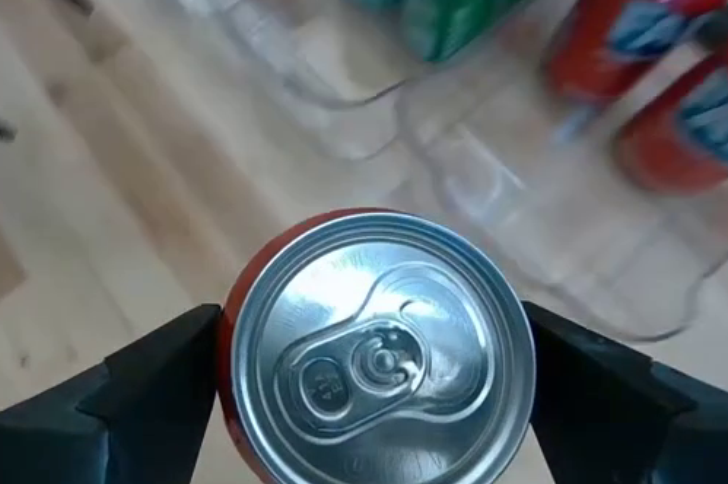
In order to align with the red cans at (712, 114), should the arm translate left or right? Use a full sentence. -> Relative to the gripper, the red cans at (712, 114) are on the right.
How much distance separates the camera from the held red can at (378, 362)? Round it. Use a full sentence. -> The held red can at (378, 362) has a depth from the camera of 8cm.
For the gripper to line up with the red cans at (712, 114), what vertical move in the end effector's frame is needed? Round it. Use a full sentence. -> Seen from the wrist camera, the red cans at (712, 114) sit off the gripper axis vertically, at 3cm up.
How far ahead of your fingertips is the red cans at (712, 114), counting only the way the gripper faces? Round it. Use a full sentence. -> Along where the gripper points, the separation between its tips and the red cans at (712, 114) is 15cm.
